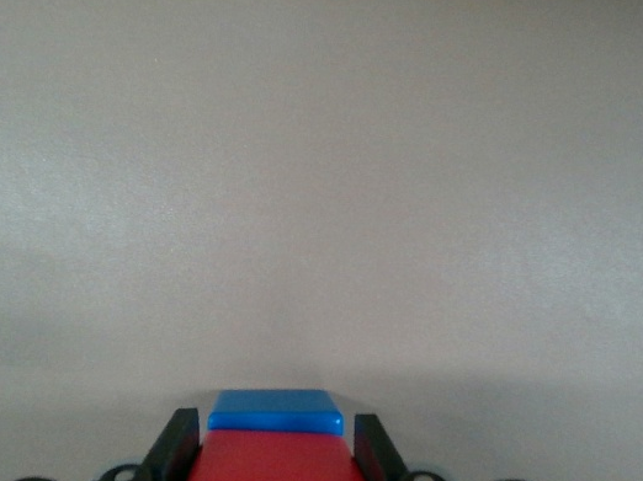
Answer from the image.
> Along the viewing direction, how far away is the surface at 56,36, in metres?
0.226 metres
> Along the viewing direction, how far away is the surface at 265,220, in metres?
0.225 metres
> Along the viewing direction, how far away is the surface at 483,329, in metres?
0.230 metres
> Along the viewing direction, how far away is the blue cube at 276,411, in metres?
0.175 metres
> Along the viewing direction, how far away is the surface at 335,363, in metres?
0.220 metres
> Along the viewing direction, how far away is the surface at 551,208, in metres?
0.242 metres
